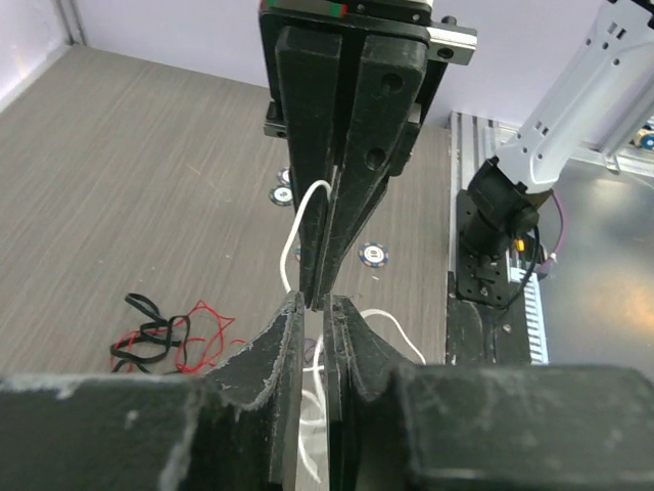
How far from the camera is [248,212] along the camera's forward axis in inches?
24.50

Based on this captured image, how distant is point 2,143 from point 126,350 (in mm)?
395

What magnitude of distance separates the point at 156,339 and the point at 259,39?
0.553m

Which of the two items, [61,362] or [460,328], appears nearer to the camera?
[61,362]

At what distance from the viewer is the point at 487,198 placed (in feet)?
1.774

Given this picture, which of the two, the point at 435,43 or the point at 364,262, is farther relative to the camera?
the point at 364,262

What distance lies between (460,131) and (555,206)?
211 millimetres

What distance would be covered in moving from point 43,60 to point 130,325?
56.4 centimetres

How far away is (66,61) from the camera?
0.773 m

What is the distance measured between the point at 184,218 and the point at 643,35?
1.767ft

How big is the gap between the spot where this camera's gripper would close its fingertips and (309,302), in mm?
62

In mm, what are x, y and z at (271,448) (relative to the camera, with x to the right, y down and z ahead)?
(-8, 30, 65)

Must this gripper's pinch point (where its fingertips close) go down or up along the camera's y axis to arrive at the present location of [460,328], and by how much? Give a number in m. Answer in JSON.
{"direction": "down", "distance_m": 0.086}

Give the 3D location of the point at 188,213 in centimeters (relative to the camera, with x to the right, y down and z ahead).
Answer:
(-19.0, -4.4, 60.8)

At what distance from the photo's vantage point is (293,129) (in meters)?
0.174

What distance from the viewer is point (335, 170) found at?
7.63 inches

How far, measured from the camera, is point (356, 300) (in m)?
0.560

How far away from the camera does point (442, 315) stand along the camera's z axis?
22.17 inches

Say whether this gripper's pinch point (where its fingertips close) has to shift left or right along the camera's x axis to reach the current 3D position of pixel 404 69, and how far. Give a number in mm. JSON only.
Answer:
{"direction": "right", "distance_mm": 29}

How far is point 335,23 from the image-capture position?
0.492 feet

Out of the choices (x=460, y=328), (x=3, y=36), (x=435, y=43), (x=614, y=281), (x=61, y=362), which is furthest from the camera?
(x=3, y=36)

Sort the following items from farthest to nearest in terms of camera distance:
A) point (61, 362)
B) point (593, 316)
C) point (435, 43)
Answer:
point (593, 316), point (61, 362), point (435, 43)

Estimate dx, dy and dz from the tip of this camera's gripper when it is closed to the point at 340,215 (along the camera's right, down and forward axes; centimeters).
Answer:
(0.9, -3.2, 4.2)

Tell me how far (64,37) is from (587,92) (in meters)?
0.873

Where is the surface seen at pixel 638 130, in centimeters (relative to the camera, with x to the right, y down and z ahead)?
(54.4, -20.1, 76.4)

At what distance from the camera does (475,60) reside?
747mm

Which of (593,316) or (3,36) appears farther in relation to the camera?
(3,36)
